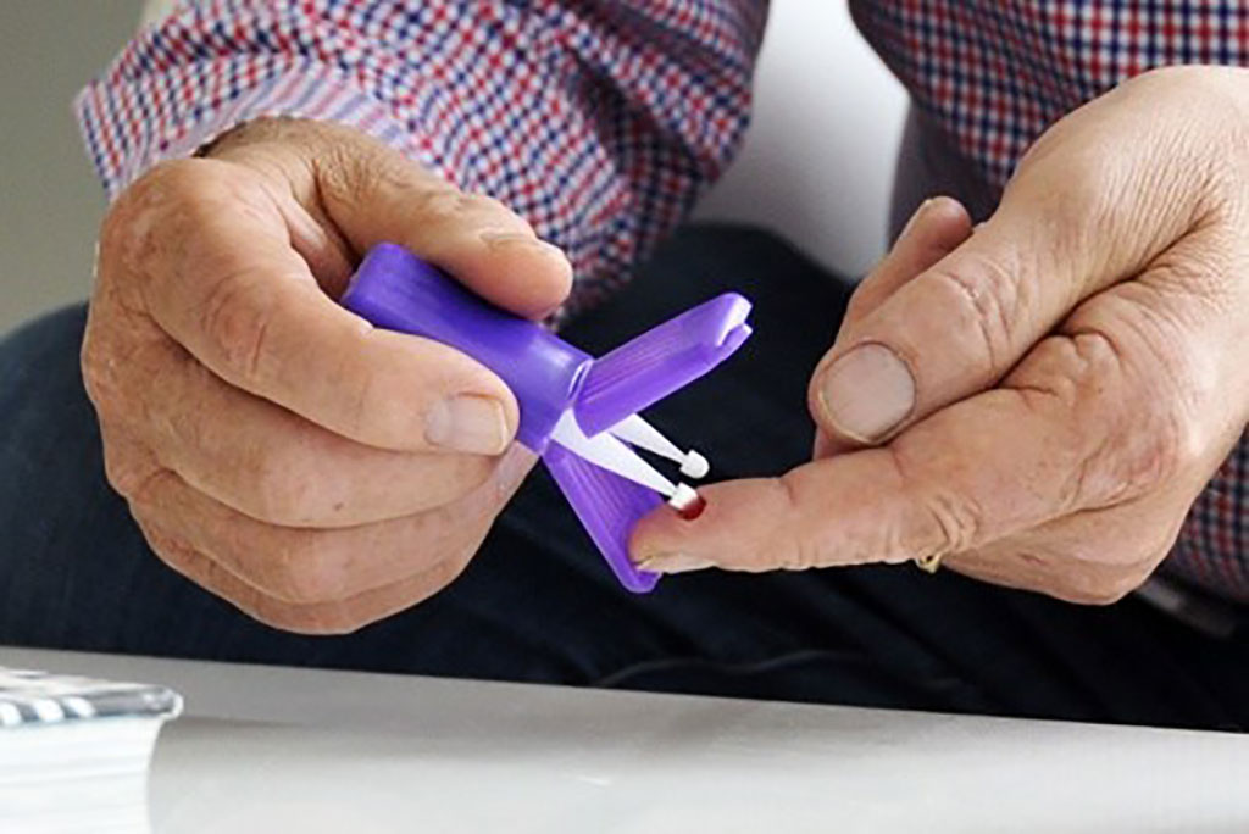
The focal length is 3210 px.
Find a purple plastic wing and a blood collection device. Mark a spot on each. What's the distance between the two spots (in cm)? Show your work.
Purple plastic wing: pixel (661, 361), depth ≈ 51.8 cm
Blood collection device: pixel (567, 389), depth ≈ 53.0 cm
Difference across the image ≈ 1.6 cm
Depth difference = 53.0 − 51.8 = 1.2 cm
Straight-line distance = √(difference across the image² + depth difference²) = √(1.6² + 1.2²) = 2.0 cm
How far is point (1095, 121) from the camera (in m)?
0.57
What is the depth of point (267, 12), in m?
0.70
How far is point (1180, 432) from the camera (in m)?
0.55
